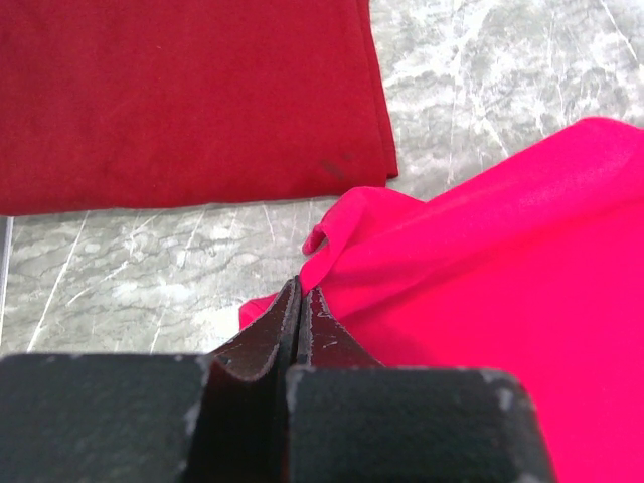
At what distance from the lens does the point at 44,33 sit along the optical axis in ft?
0.894

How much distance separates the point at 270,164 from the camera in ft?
0.819

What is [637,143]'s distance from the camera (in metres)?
0.199

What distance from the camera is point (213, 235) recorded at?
0.263 metres

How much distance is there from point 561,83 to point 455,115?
8.7cm

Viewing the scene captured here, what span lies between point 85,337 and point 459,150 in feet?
0.916

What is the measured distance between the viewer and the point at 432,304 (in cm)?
23.0

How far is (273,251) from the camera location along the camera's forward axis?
26.0 cm

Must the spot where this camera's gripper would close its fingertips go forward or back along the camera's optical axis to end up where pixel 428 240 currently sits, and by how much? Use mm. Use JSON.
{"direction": "forward", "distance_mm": 46}

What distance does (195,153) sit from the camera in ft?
0.811

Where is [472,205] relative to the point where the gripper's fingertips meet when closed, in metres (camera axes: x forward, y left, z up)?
(0.048, -0.082, 0.037)

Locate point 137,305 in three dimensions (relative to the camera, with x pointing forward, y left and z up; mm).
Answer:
(252, 118, -39)

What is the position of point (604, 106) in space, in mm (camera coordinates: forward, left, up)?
(286, -208, 101)

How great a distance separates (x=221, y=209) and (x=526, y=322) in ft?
0.675

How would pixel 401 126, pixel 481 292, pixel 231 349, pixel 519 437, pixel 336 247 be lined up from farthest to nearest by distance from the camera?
pixel 401 126 > pixel 481 292 > pixel 336 247 > pixel 231 349 > pixel 519 437

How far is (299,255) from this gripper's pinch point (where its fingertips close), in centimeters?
11.1

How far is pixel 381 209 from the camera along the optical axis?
211 mm

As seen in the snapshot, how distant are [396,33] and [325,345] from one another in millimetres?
289

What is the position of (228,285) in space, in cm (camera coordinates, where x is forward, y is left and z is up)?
(25.5, 5.9, -2.7)

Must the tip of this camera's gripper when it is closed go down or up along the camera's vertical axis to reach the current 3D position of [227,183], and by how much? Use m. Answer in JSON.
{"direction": "up", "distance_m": 0.056}

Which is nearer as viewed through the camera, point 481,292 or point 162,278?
point 481,292

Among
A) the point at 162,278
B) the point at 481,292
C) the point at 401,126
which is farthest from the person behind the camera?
the point at 401,126

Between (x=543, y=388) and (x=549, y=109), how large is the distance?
196 millimetres

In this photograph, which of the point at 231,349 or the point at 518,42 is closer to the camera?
the point at 231,349

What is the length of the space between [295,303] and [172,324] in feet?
0.523

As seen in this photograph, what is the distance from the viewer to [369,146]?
25.6cm

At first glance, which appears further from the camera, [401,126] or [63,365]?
[401,126]
